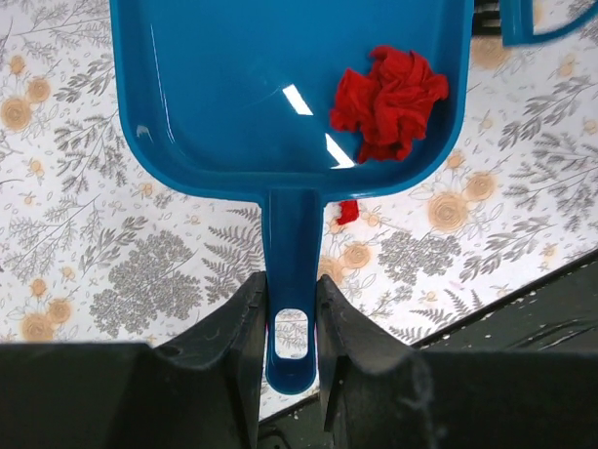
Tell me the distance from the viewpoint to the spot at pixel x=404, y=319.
I'd say 16.3 inches.
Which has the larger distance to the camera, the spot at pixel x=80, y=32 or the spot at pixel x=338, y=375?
Farther: the spot at pixel x=80, y=32
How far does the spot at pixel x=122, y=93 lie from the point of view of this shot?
Around 4.9 inches.
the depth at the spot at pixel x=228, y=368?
2.4 inches or so.
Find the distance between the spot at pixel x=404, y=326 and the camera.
Roughly 16.3 inches from the viewpoint.
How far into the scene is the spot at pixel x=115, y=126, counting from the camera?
About 17.1 inches.
